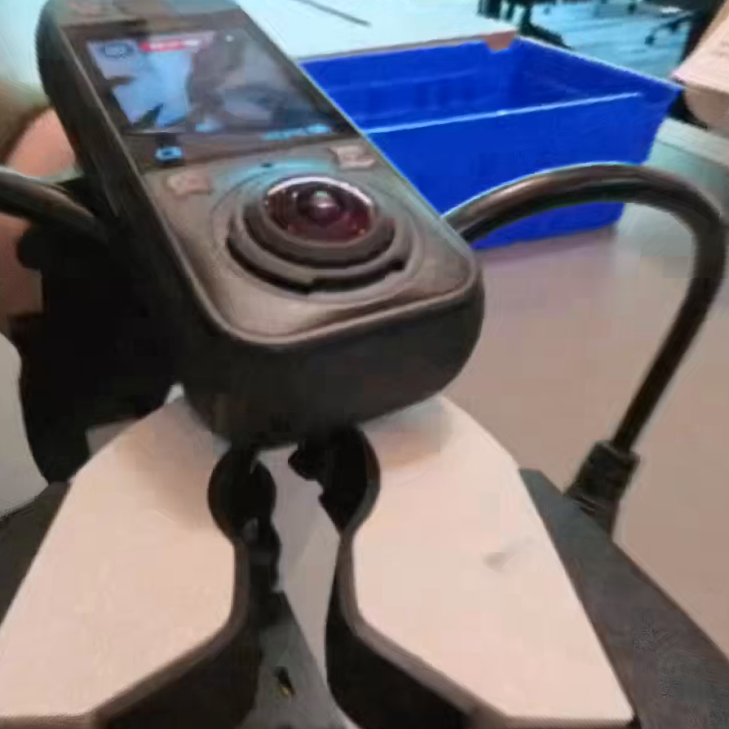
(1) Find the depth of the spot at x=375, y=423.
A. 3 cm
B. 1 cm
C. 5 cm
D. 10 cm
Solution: D.
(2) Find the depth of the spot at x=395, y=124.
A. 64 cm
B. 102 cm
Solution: A.
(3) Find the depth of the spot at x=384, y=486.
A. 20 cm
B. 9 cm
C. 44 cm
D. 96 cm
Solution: B.
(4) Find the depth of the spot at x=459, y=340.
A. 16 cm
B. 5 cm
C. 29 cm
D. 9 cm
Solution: D.
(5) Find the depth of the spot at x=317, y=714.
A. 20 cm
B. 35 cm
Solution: A.
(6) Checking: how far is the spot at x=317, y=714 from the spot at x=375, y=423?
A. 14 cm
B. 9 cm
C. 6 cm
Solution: A.
